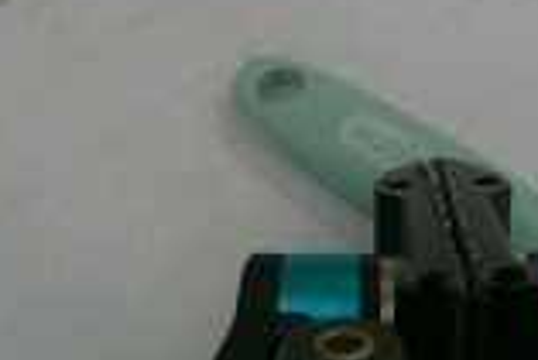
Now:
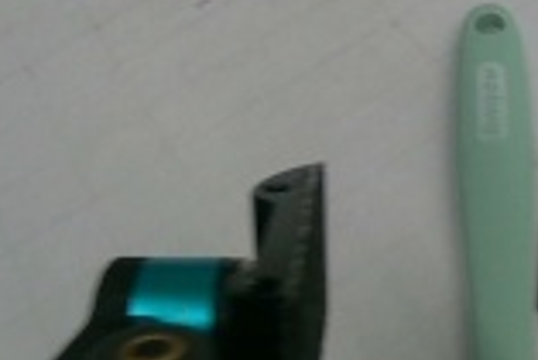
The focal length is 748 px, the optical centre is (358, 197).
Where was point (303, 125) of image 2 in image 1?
[109, 231]
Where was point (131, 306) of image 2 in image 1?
on the gripper
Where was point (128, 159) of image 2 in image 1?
out of view
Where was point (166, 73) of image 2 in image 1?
out of view
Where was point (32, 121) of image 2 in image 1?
out of view
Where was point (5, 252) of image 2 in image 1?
out of view
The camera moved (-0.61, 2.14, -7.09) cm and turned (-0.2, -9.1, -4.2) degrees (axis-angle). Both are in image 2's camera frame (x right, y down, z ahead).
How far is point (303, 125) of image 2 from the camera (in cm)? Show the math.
Same point in image 1: (109, 231)
Lens distortion: small
Corrected for the turn = (109, 231) rotated by (0.2, 9.1, 4.2) degrees = (234, 214)
Disparity in y = 214 - 125 = 89 px
Pixels from centre = 214 - 197 = 17 px
Depth = (focal length × move down - pixels from centre × move ahead) / disparity = (748 × 2.14 - 17 × (-7.09)) / 89 = (1600.72 - (-120.53)) / 89 = 1721.25 / 89 = 19.3 cm
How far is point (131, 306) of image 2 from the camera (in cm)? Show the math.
Same point in image 1: it moves with the camera, so can't triangulate
Depth ≈ 7.6 cm
